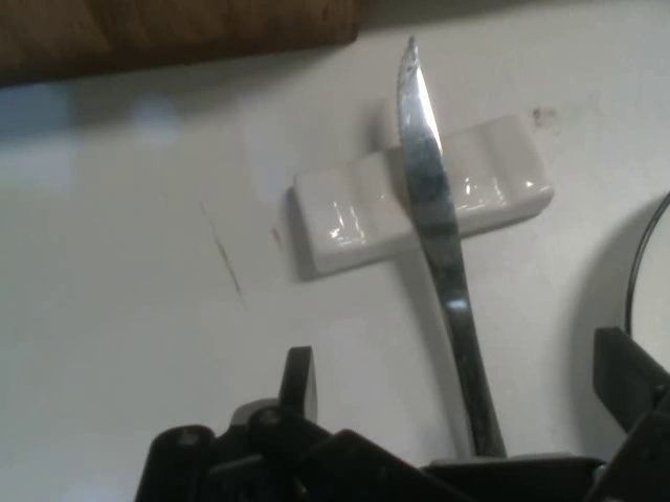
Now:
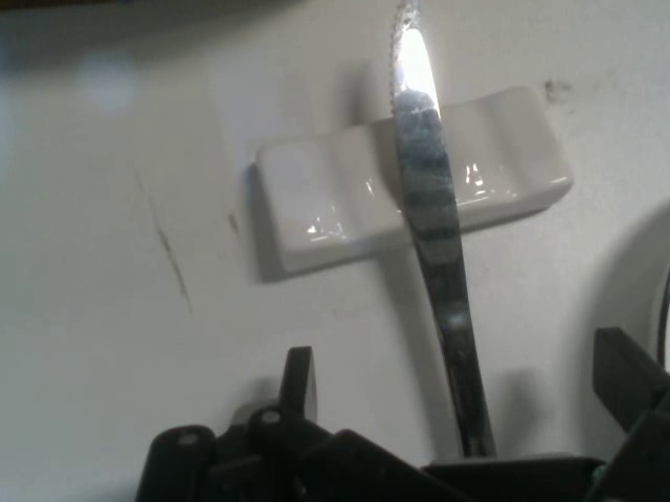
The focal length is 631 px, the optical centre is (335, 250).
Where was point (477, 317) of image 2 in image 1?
[478, 308]
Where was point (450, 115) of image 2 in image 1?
[450, 141]
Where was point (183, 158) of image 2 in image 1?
[235, 185]
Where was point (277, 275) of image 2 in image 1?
[312, 276]
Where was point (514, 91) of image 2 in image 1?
[503, 119]
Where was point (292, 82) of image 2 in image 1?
[321, 120]
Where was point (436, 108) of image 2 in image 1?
[435, 136]
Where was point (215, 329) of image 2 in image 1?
[263, 321]
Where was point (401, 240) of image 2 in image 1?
[412, 243]
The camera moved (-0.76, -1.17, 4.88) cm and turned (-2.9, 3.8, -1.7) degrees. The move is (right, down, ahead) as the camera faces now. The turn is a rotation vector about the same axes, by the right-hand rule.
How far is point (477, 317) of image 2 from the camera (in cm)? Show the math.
Same point in image 1: (478, 308)
Lens distortion: small
Corrected for the turn = (478, 308) rotated by (2.9, -3.8, 1.7) degrees = (433, 279)
Parallax in x = 433 − 477 = -44 px
Pixels from centre = 433 − 335 = 98 px
Depth = (focal length × move right − pixels from centre × move ahead) ÷ parallax = (631 × (-0.76) − 98 × 4.88) ÷ (-44) = (-479.56 − 478.24) ÷ (-44) = -957.8 ÷ (-44) = 21.8 cm
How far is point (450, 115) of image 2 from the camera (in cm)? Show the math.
Same point in image 1: (450, 141)
Lens distortion: small
Corrected for the turn = (450, 141) rotated by (2.9, -3.8, 1.7) degrees = (412, 112)
Parallax in x = 412 − 450 = -38 px
Pixels from centre = 412 − 335 = 77 px
Depth = (focal length × move right − pixels from centre × move ahead) ÷ parallax = (631 × (-0.76) − 77 × 4.88) ÷ (-38) = (-479.56 − 375.76) ÷ (-38) = -855.32 ÷ (-38) = 22.5 cm
